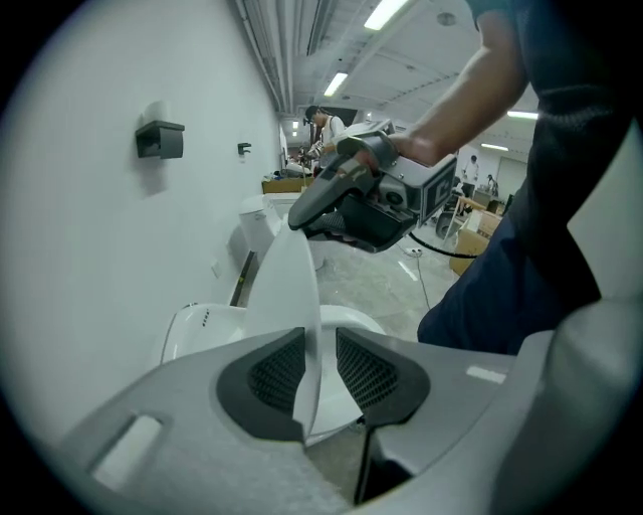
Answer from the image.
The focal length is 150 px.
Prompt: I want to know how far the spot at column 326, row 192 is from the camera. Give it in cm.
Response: I'd say 15.3 centimetres.

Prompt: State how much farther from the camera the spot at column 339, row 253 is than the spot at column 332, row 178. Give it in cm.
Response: 145.7 centimetres more distance.

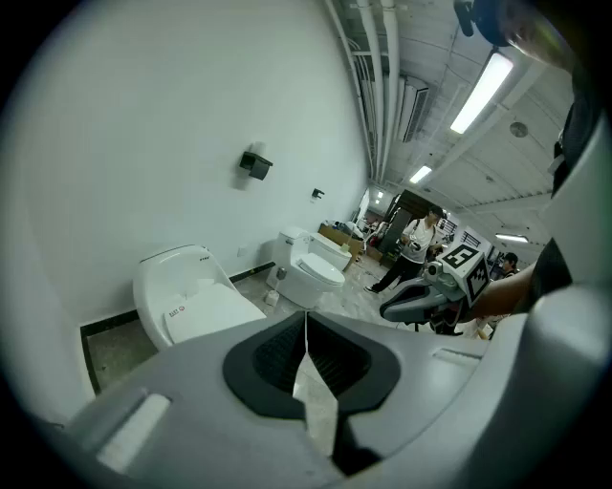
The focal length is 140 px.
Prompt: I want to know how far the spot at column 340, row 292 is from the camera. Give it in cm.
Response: I'd say 194.5 centimetres.

